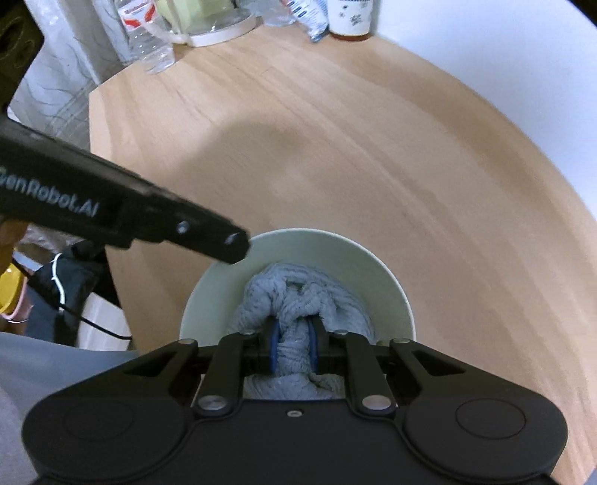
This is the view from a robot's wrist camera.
Depth of pixel (316, 264) from the viewer? Roughly is fine. Answer: That's 6 in.
Depth of pixel (438, 283) from the viewer? Roughly is fine. Answer: That's 8 in.
Depth of pixel (182, 107) from the viewer? Roughly is fine. Answer: That's 13 in.
Depth of pixel (445, 364) from the viewer? Roughly is fine. Answer: That's 3 in.
